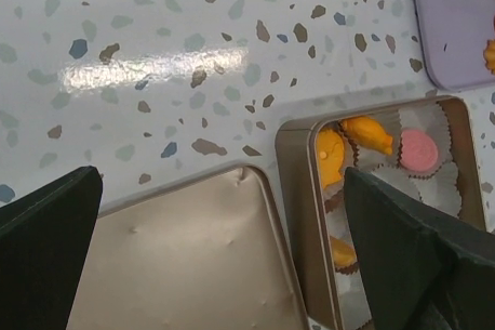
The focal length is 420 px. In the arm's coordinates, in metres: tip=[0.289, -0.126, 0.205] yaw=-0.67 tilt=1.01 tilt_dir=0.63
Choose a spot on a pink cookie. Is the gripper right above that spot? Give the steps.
Pink cookie: at (417, 147)
Where the gripper would land: (131, 161)
Offset right in the image ≈ 0.277 m
Offset up in the image ≈ 0.013 m
Image right, in the arm's axes = (cos(yaw), sin(yaw)) = (cos(-0.67), sin(-0.67)) = (0.784, -0.621)
Image up, in the arm's axes = (-sin(yaw), cos(yaw)) = (0.621, 0.784)
Move = offset right × image right + offset up × image up = 0.277 × (0.784, -0.621) + 0.013 × (0.621, 0.784) = (0.225, -0.162) m
Target = tip + move = (0.289, -0.126) + (0.225, -0.162) = (0.514, -0.288) m
Length of the move = √(0.225² + (-0.162)²) = 0.277 m
Lined up (within 0.02 m)? 0.277 ≥ 0.02, so no
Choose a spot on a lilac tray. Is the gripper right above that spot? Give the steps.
Lilac tray: at (456, 10)
Where the gripper would land: (131, 161)
Offset right in the image ≈ 0.362 m
Offset up in the image ≈ 0.171 m
Image right, in the arm's axes = (cos(yaw), sin(yaw)) = (cos(-0.67), sin(-0.67)) = (0.784, -0.621)
Image up, in the arm's axes = (-sin(yaw), cos(yaw)) = (0.621, 0.784)
Move = offset right × image right + offset up × image up = 0.362 × (0.784, -0.621) + 0.171 × (0.621, 0.784) = (0.390, -0.091) m
Target = tip + move = (0.289, -0.126) + (0.390, -0.091) = (0.679, -0.217) m
Length of the move = √(0.390² + (-0.091)²) = 0.400 m
Lined up (within 0.02 m)? 0.400 ≥ 0.02, so no
